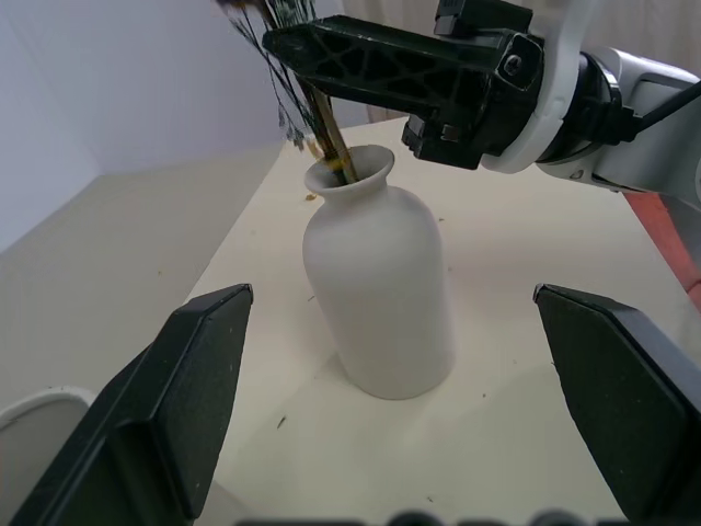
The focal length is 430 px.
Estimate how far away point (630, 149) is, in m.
0.190
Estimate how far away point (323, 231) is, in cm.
21.3
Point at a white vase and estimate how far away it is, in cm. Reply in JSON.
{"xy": [374, 252], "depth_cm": 20.5}
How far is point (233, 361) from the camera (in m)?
0.089
